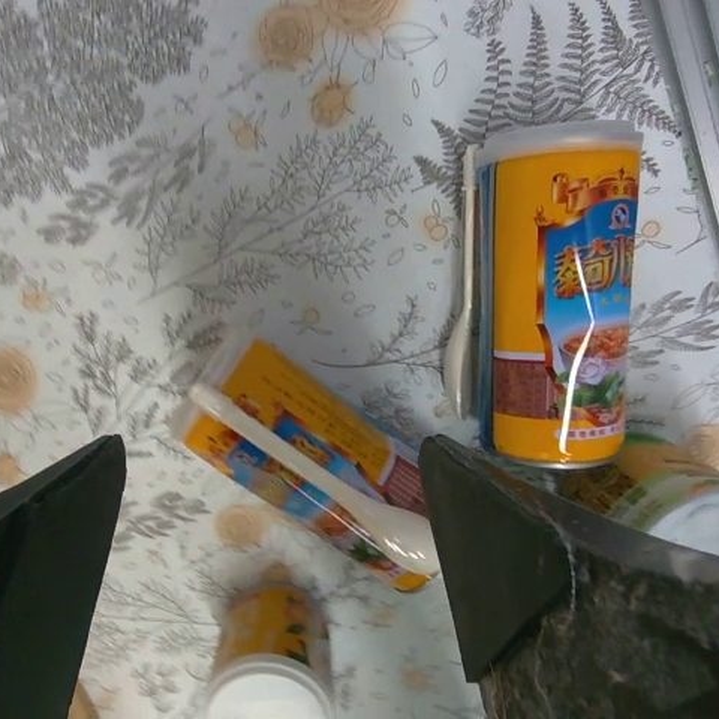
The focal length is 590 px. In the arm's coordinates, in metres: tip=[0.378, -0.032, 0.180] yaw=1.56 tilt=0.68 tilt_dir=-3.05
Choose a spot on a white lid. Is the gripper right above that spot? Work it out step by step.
White lid: pixel (590, 134)
Where the gripper would land: (300, 339)
Offset right in the image ≈ 0.116 m
Offset up in the image ≈ 0.092 m
Image right, in the arm's axes = (cos(yaw), sin(yaw)) = (cos(1.56), sin(1.56)) = (0.011, 1.000)
Image up, in the arm's axes = (-sin(yaw), cos(yaw)) = (-1.000, 0.011)
Move = offset right * image right + offset up * image up = 0.116 * (0.011, 1.000) + 0.092 * (-1.000, 0.011) = (-0.091, 0.117) m
Goal = tip + move = (0.378, -0.032) + (-0.091, 0.117) = (0.287, 0.085) m
Length of the move = sqrt((-0.091)^2 + 0.117^2) = 0.148 m
Lined up (within 0.02 m)? 0.148 >= 0.02, so no
